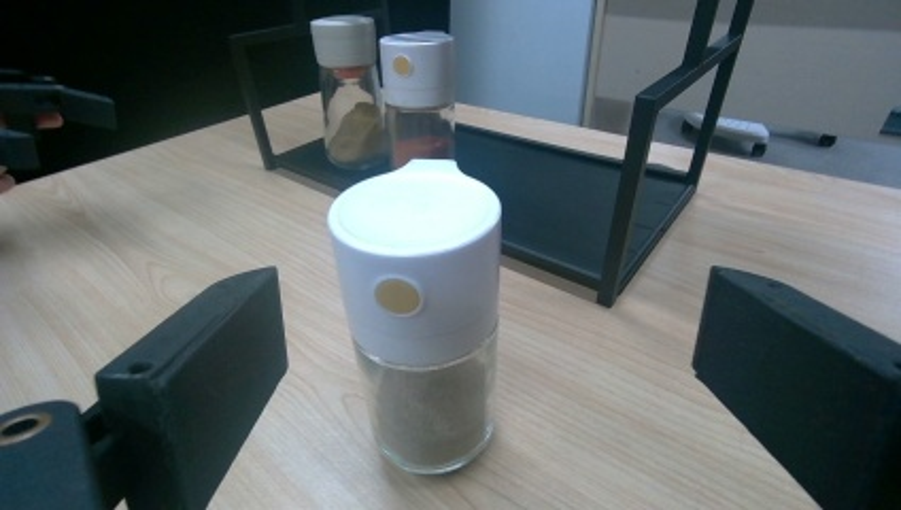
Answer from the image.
(1) I'd like to know the width of the jar.
Options: 52 mm | 77 mm | 116 mm
Solution: 52 mm
(2) From the image, estimate how long the jar really is.
Options: 32 mm | 65 mm | 132 mm
Solution: 132 mm
(3) Need depth of the jar from the camera.
Options: 277 mm | 146 mm
Solution: 146 mm
